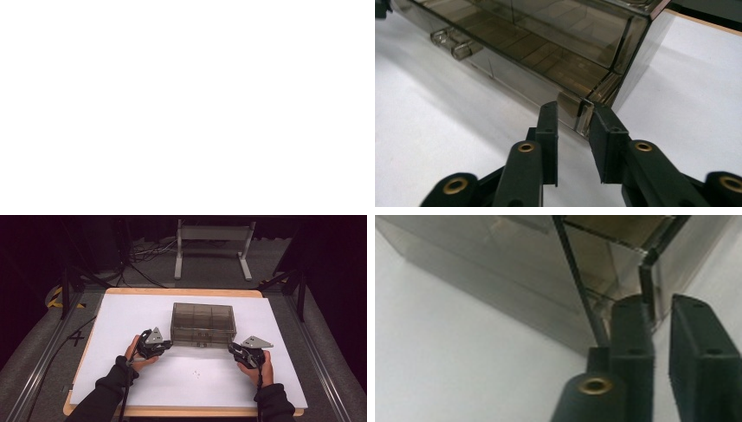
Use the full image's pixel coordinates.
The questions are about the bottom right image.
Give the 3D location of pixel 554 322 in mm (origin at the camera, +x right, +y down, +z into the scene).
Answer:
(-1, 1, 142)

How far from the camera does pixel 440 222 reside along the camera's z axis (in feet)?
0.461

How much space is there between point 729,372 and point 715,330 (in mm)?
13

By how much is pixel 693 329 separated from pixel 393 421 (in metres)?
0.128

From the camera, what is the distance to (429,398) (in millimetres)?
163

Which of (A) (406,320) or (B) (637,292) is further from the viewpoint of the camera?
(A) (406,320)

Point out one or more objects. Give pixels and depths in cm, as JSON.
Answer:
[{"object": "lid there", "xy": [652, 275], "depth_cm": 10.2}]

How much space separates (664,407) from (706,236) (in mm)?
73

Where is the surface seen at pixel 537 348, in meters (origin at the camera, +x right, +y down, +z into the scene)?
(-0.008, 0.013, 0.163)

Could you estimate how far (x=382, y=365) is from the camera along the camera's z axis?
0.591 ft

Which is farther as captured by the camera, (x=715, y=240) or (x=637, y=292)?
(x=715, y=240)

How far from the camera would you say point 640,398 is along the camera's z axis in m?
0.078

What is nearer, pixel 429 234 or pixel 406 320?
pixel 429 234

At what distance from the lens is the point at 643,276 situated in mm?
103

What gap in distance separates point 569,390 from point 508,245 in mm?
58

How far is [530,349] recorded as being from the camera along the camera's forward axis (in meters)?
0.163

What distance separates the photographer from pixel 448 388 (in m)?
0.164

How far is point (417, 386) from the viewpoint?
168mm
